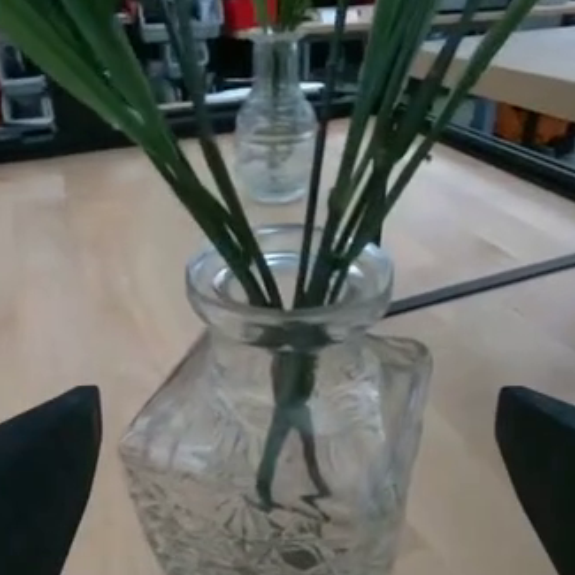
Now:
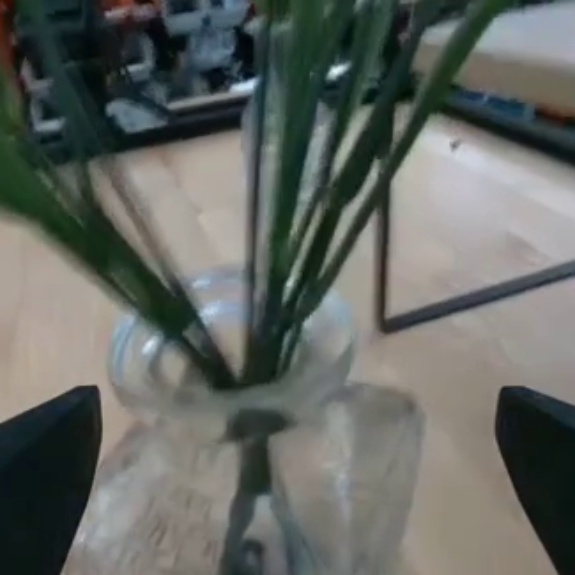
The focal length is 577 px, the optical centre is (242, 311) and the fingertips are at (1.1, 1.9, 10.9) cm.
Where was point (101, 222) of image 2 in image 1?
[183, 161]
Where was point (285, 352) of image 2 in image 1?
[332, 290]
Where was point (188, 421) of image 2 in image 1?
[248, 328]
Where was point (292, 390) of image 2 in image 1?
[339, 311]
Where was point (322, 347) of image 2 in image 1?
[366, 284]
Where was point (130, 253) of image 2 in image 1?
[204, 192]
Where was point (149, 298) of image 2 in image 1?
[219, 236]
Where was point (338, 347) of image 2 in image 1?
[380, 285]
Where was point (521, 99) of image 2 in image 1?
[487, 118]
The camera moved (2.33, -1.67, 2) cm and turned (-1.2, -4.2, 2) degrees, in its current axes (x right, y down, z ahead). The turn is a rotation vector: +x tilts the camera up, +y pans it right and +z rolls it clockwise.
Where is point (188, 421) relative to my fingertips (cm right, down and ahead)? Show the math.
In image 1: (248, 328)
Lens distortion: small
Corrected for the turn = (248, 328) rotated by (1.2, 4.2, -2) degrees = (291, 315)
Parallax in y = 315 − 421 = -106 px
Pixels from centre = 315 − 311 = 4 px
Depth = (focal length × move down − pixels from centre × move ahead) ÷ parallax = (577 × (-1.67) − 4 × 2) ÷ (-106) = (-963.59 − 8) ÷ (-106) = -971.59 ÷ (-106) = 9.2 cm
Right of the camera = (x − centre x) × depth ÷ focal length = (188 − 242) × 9.2 ÷ 577 = -0.9 cm
Down from the camera = (y − centre y) × depth ÷ focal length = (421 − 311) × 9.2 ÷ 577 = 1.8 cm
From the fingertips = (right, down, depth) − fingertips = (-0.9, 1.8, 9.2) − (1.1, 1.9, 10.9) = (-2.0, -0.1, -1.7) cm
Between the fingers? yes
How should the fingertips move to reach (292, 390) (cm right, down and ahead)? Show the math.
In image 1: (339, 311)
Lens distortion: small
Corrected for the turn = (339, 311) rotated by (1.2, 4.2, -2) degrees = (383, 295)
Parallax in y = 295 − 390 = -95 px
Pixels from centre = 295 − 311 = -16 px
Depth = (focal length × move down − pixels from centre × move ahead) ÷ parallax = (577 × (-1.67) − (-16) × 2) ÷ (-95) = (-963.59 − (-32)) ÷ (-95) = -931.59 ÷ (-95) = 9.8 cm
Right of the camera = (x − centre x) × depth ÷ focal length = (292 − 242) × 9.8 ÷ 577 = 0.8 cm
Down from the camera = (y − centre y) × depth ÷ focal length = (390 − 311) × 9.8 ÷ 577 = 1.3 cm
From the fingertips = (right, down, depth) − fingertips = (0.8, 1.3, 9.8) − (1.1, 1.9, 10.9) = (-0.3, -0.6, -1.1) cm
Between the fingers? yes
